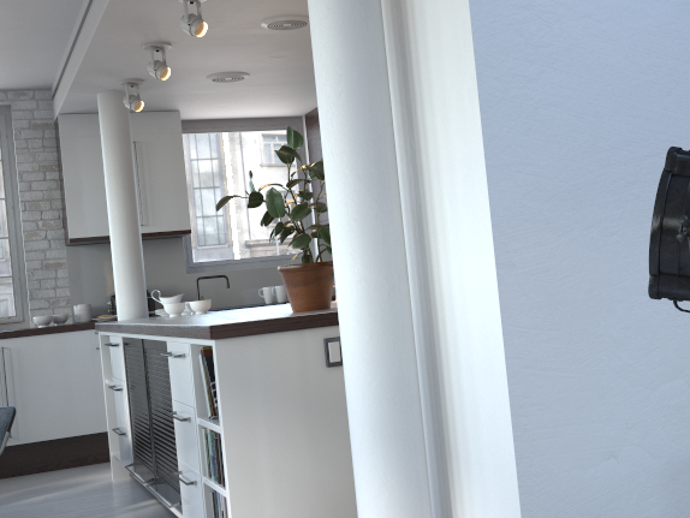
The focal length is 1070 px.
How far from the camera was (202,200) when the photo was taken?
33.7 feet

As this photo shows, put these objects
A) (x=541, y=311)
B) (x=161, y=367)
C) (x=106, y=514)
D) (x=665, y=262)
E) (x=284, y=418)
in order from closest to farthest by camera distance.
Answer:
(x=665, y=262) → (x=541, y=311) → (x=284, y=418) → (x=161, y=367) → (x=106, y=514)

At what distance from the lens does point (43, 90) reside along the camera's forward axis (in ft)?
32.0

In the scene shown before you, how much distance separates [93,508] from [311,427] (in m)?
3.19

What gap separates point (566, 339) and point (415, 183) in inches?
30.6

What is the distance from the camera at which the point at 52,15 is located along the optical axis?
734 centimetres

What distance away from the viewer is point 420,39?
3396 millimetres

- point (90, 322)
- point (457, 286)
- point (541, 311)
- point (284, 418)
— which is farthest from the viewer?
point (90, 322)

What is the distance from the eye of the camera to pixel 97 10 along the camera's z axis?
6459mm

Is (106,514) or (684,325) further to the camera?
(106,514)

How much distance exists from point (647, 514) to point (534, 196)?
3.35 feet

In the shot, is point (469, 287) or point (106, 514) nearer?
point (469, 287)

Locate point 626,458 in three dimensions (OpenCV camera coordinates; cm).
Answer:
(85, 60, 314)

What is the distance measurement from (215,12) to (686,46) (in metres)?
3.73

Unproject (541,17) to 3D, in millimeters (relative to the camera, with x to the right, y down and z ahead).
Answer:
(585, -720, 3129)

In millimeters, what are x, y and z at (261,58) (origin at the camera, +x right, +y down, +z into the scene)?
(-602, -1459, 7799)

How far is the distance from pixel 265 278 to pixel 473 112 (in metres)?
7.31

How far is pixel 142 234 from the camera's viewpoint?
9.52m

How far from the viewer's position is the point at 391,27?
361 cm

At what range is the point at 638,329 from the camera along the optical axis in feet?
10.4

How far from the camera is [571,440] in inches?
121

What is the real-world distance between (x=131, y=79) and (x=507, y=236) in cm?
564

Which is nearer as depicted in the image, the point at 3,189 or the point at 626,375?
the point at 626,375
